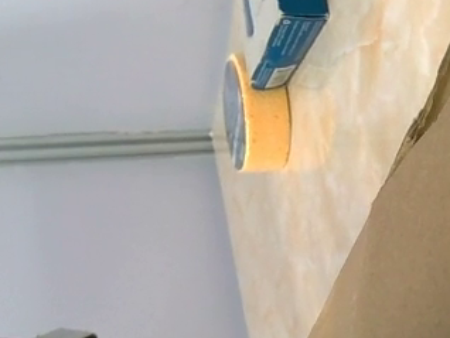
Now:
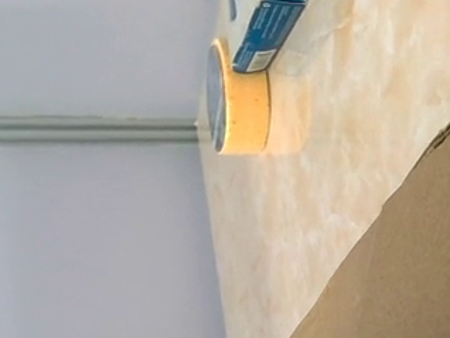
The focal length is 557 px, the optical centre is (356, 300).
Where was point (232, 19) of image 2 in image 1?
[249, 34]
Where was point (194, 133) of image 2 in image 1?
[210, 143]
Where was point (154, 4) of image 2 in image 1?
[167, 19]
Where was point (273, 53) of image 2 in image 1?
[293, 68]
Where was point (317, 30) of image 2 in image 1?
[341, 46]
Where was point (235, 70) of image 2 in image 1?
[254, 87]
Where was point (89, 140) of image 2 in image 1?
[106, 157]
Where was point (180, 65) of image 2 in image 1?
[194, 78]
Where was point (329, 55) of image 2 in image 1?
[354, 73]
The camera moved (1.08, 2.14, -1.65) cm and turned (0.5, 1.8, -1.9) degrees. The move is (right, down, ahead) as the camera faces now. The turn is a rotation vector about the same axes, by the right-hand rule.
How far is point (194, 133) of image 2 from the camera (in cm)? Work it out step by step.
In image 1: (210, 143)
Lens distortion: small
Corrected for the turn = (210, 143) rotated by (-0.5, -1.8, 1.9) degrees = (197, 142)
Disparity in y = 142 - 133 = 9 px, too small to triangulate
Estimated depth ≈ 90.0 cm
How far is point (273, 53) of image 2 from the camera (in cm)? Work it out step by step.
In image 1: (293, 68)
Lens distortion: small
Corrected for the turn = (293, 68) rotated by (-0.5, -1.8, 1.9) degrees = (283, 71)
Disparity in y = 71 - 53 = 18 px
Pixels from centre = 71 - 300 = -229 px
Depth = (focal length · move down - pixels from centre · move ahead) / disparity = (557 · 2.14 - (-229) · (-1.65)) / 18 = (1191.98 - 377.85) / 18 = 814.13 / 18 = 45.2 cm
